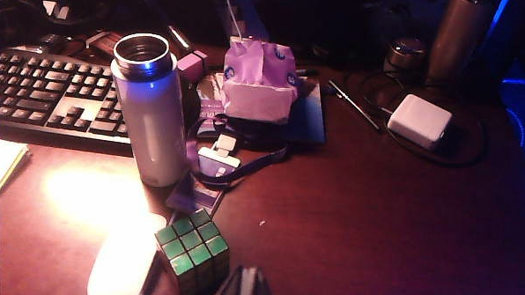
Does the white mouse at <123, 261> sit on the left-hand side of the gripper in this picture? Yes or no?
Yes
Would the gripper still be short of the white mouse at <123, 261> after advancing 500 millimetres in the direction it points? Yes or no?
No
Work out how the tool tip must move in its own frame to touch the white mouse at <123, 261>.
Left: 169 millimetres, then down: 273 millimetres, then forward: 236 millimetres
